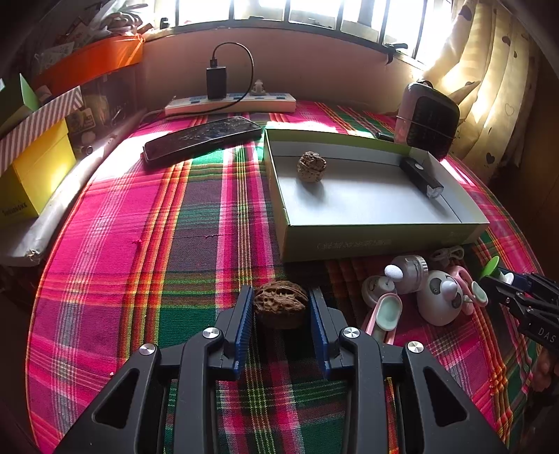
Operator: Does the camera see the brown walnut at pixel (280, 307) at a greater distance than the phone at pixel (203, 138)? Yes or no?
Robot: no
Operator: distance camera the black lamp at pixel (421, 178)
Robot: about 21.7 centimetres
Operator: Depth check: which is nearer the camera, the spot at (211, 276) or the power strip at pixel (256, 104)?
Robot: the spot at (211, 276)
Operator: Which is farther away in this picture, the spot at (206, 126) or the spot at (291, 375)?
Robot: the spot at (206, 126)
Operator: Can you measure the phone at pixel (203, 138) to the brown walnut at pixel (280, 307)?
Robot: about 23.4 centimetres
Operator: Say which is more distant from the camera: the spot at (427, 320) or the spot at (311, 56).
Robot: the spot at (311, 56)
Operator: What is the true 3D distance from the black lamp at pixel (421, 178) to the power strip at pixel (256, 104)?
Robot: about 30.9 centimetres
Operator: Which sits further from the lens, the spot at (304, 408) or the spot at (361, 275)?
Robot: the spot at (361, 275)
